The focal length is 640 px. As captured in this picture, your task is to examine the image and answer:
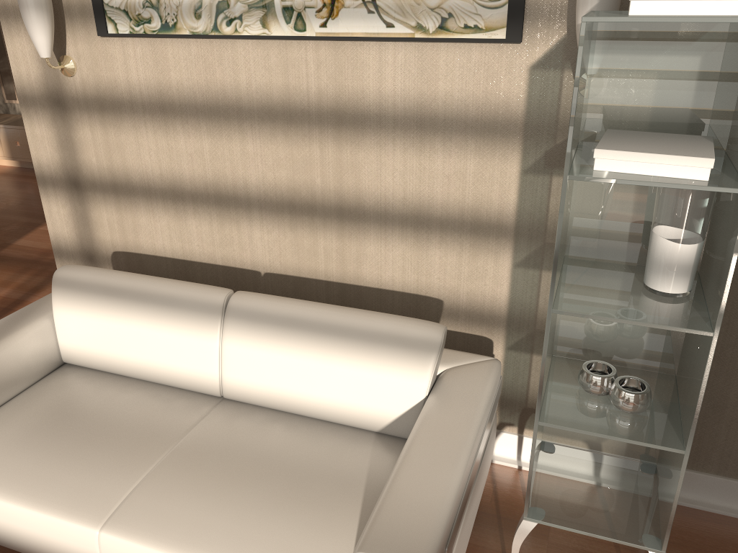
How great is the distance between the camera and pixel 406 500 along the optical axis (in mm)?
1469

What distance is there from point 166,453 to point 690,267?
59.7 inches

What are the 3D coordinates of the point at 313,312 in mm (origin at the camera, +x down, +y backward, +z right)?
(112, -2003, -175)

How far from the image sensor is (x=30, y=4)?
2.24 metres

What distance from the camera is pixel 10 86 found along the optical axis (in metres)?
6.88

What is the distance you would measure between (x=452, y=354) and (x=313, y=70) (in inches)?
41.1

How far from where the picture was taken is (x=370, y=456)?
1885mm

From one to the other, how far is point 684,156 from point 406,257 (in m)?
1.11

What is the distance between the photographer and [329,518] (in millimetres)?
1660

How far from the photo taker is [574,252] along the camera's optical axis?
69.9 inches

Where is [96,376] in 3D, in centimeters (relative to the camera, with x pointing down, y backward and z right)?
(36, -229, -98)

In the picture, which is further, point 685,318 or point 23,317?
point 23,317

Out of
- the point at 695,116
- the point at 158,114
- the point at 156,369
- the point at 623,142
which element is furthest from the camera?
the point at 158,114

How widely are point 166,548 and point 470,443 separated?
0.81 metres

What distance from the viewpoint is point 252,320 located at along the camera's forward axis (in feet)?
6.75

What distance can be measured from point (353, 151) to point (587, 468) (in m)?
1.26

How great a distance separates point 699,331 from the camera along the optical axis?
4.57 feet

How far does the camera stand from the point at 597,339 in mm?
1853

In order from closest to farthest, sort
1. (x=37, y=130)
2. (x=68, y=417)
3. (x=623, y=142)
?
(x=623, y=142)
(x=68, y=417)
(x=37, y=130)

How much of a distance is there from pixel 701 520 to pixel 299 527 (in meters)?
1.42

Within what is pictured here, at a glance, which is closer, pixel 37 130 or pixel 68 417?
pixel 68 417

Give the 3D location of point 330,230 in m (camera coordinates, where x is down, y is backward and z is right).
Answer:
(-0.17, -2.34, -0.14)

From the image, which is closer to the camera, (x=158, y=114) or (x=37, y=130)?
(x=158, y=114)
